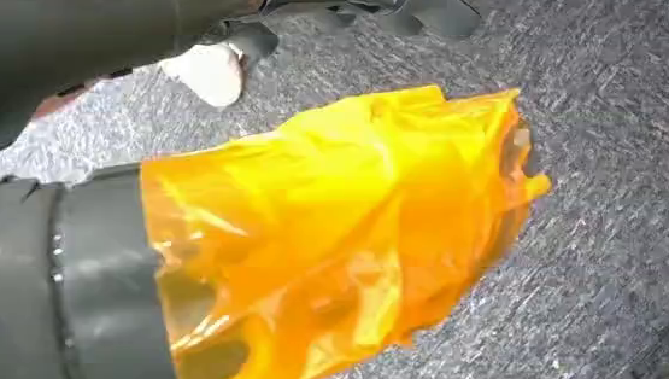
Query: Depth to the surface at <661, 10>, please. (Unit: centimeters)
Result: 55.7 cm.
Query: Depth to the surface at <551, 292>, please. (Unit: centimeters)
Result: 59.9 cm.
Query: Depth to the surface at <333, 50>, please. (Unit: centimeters)
Result: 81.7 cm.
Query: Depth to the surface at <584, 359>, please. (Unit: centimeters)
Result: 57.3 cm.
